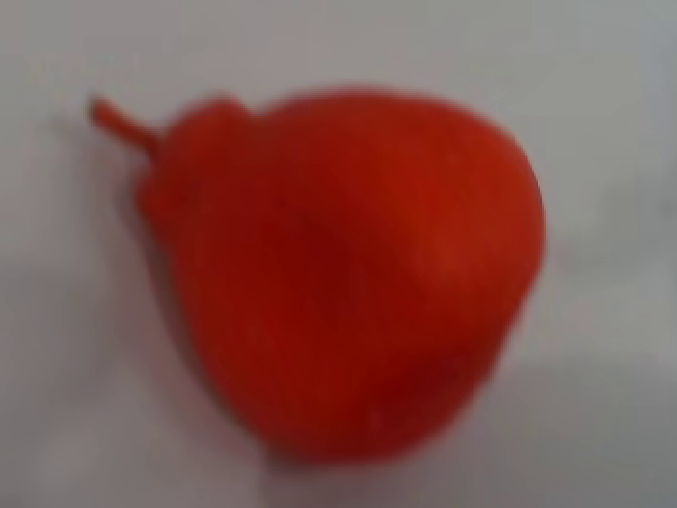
To grasp the red pepper, what opening width is needed, in inches?
Approximately 3.0 inches
Depth of the red pepper from the viewer, in inches?
Approximately 8.8 inches
